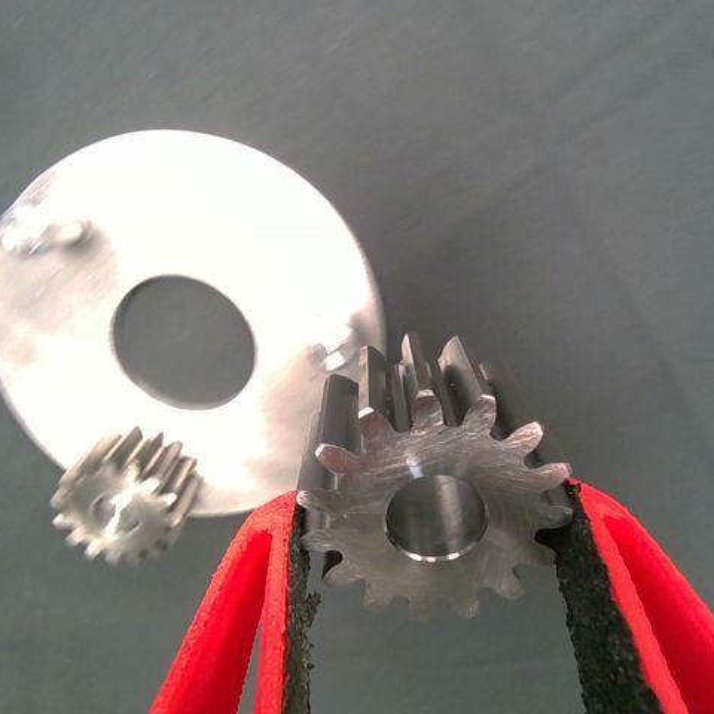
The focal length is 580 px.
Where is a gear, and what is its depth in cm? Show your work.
Position in the image: (423, 491)
Edges: (326, 388), (518, 595)
Span in pixels = sqrt((518 - 326)**2 + (595 - 388)**2) = 282 px
Physical span ~ 4.5 cm
Depth = focal length * physical span / span in pixels = 580 * 4.5 / 282 = 9.3 cm
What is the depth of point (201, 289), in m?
0.20
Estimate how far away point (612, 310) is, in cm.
20.3
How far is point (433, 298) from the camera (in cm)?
20.0
